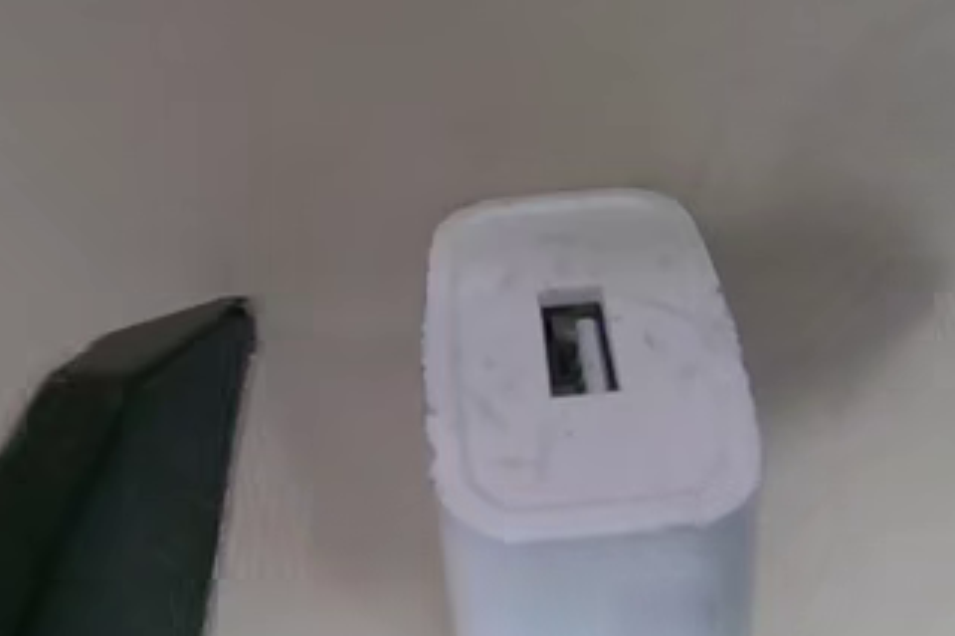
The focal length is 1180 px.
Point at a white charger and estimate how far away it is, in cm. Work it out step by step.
Pixel: (589, 512)
Edge pixels: (446, 549), (753, 521)
Size in the image = √((753 - 446)² + (549 - 521)²) = 308 px
Physical size ≈ 2.1 cm
Depth = focal length · physical size / size in the image = 1180 · 2.1 / 308 = 8.0 cm
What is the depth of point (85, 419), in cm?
7.6
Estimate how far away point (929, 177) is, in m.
0.102
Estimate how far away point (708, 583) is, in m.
0.084
